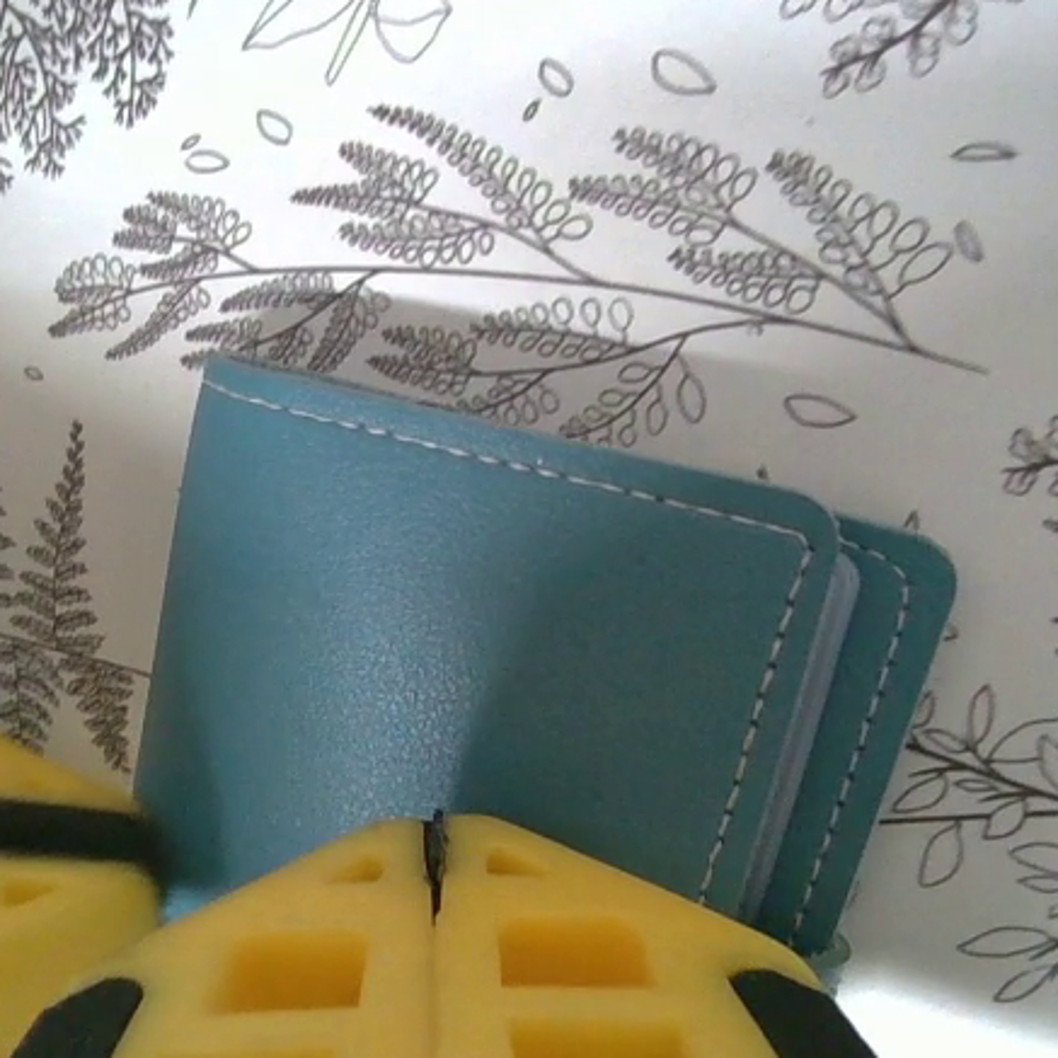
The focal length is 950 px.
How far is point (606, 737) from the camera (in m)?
0.09
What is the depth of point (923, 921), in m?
0.10
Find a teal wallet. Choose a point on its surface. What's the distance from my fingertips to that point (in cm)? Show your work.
Where the fingertips would meet: pixel (433, 865), depth ≈ 9.3 cm
Teal wallet: pixel (659, 664), depth ≈ 8.4 cm
Forward = object depth - fingertip depth = 8.4 - 9.3 = -0.9 cm
Right of the fingertips ≈ 2.0 cm
Down from the fingertips ≈ -2.1 cm
Straight-line distance = √(forward² + right² + down²) = √((-0.9)² + 2.0² + (-2.1)²) = 3.0 cm
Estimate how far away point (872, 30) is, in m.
0.09
